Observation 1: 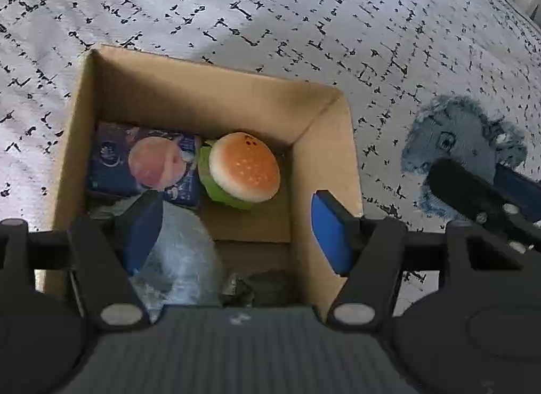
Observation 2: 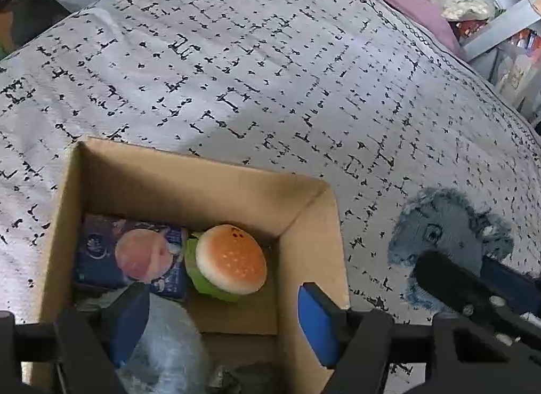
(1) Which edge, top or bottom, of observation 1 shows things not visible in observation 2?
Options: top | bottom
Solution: bottom
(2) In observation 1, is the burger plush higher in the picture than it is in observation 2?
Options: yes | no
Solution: yes
